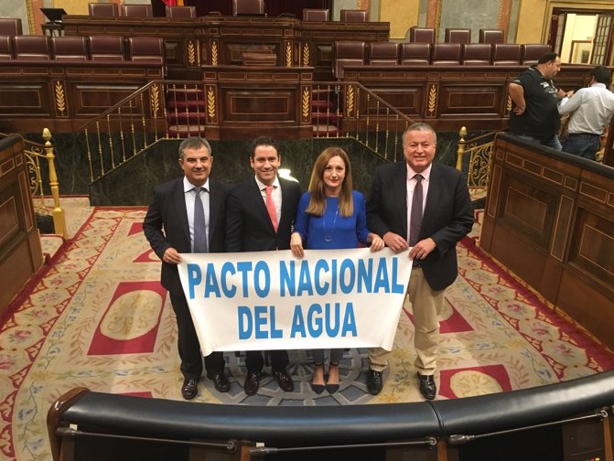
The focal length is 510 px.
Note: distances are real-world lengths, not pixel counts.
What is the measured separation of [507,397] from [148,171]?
19.7 feet

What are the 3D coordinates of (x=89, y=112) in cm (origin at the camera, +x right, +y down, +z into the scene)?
(-307, -166, 713)

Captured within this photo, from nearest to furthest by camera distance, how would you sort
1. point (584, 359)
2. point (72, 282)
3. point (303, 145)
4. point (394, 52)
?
point (584, 359), point (72, 282), point (303, 145), point (394, 52)

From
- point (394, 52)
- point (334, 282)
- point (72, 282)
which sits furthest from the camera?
point (394, 52)

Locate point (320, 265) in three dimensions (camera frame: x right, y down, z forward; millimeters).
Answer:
(74, 189, 2705)

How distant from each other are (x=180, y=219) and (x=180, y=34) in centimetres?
738

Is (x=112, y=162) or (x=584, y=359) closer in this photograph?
(x=584, y=359)

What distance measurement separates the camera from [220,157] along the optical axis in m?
6.77

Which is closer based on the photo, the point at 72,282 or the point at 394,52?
the point at 72,282

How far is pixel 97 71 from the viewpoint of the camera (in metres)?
7.04

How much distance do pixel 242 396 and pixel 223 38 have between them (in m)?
7.28

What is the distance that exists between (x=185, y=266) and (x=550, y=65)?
3.71 m

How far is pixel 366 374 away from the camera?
3069 mm

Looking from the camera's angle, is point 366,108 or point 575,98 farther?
point 366,108

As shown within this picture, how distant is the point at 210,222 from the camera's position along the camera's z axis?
8.66 ft

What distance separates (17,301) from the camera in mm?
3935

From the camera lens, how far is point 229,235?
2.62m

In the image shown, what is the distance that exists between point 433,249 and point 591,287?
5.39 ft

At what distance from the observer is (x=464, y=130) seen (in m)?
5.64

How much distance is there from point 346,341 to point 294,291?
40 cm

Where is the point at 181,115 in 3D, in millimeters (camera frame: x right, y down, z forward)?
(-1836, -1682, 7401)

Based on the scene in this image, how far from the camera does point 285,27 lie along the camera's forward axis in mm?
8659

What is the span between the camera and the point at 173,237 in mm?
2637
